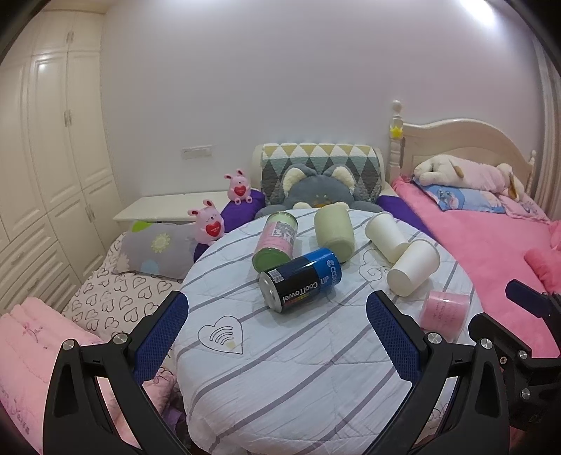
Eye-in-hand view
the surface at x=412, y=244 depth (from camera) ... 31.6 cm
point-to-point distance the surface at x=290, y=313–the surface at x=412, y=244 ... 23.3 cm
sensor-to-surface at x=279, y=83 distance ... 102.8 cm
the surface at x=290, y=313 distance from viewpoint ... 28.9 cm
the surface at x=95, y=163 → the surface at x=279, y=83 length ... 156.2 cm
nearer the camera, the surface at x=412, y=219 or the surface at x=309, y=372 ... The surface at x=309, y=372
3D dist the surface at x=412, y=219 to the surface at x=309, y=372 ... 81.5 cm
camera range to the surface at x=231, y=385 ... 19.6 cm
